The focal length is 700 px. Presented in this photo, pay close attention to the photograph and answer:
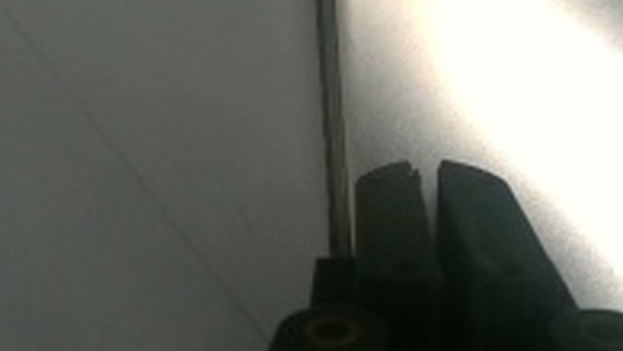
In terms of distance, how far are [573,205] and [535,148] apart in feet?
0.042

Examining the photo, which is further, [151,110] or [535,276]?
[151,110]

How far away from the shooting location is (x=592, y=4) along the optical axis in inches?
4.52

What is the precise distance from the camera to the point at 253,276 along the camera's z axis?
0.121 metres

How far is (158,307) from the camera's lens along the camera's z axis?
125mm

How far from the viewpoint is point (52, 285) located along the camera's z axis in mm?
130

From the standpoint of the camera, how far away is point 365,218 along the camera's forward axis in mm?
88

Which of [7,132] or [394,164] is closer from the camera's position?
[394,164]

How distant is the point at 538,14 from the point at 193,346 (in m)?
0.082

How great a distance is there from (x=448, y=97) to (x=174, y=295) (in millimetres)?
59

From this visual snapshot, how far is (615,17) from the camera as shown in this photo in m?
0.114

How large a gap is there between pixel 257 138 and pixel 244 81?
1.1cm

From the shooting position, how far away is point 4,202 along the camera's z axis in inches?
5.36

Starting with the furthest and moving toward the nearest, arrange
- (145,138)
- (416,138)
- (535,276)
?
(145,138) > (416,138) > (535,276)

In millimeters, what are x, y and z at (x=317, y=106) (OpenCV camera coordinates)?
(1, -12, 124)

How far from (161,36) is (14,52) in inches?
1.23

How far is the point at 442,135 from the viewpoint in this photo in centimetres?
10.0

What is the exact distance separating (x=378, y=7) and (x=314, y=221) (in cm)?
4.0

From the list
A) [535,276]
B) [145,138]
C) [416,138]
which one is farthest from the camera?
[145,138]

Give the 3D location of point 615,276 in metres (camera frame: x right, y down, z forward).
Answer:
(0.048, 0.016, 0.106)

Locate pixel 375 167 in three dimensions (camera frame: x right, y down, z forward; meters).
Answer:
(0.010, -0.001, 0.111)

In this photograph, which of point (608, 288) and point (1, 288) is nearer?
point (608, 288)

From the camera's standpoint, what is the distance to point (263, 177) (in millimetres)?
124
